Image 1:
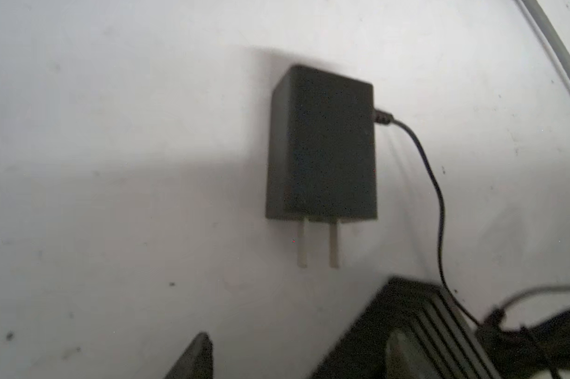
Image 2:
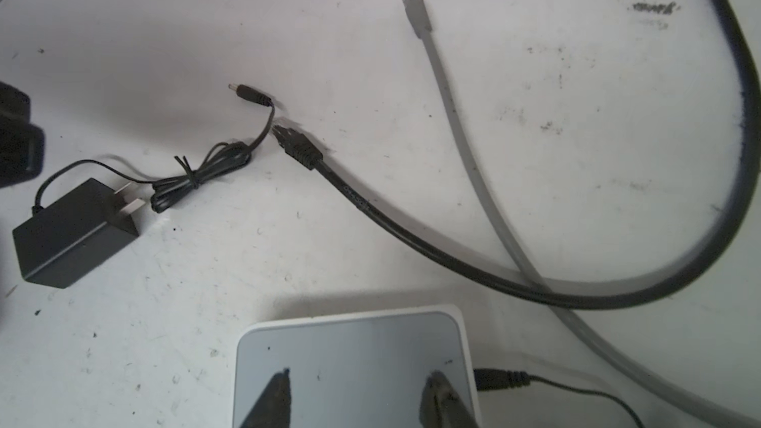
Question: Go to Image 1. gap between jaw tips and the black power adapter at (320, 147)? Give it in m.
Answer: 0.059

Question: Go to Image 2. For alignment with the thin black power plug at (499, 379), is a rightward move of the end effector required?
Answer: Yes

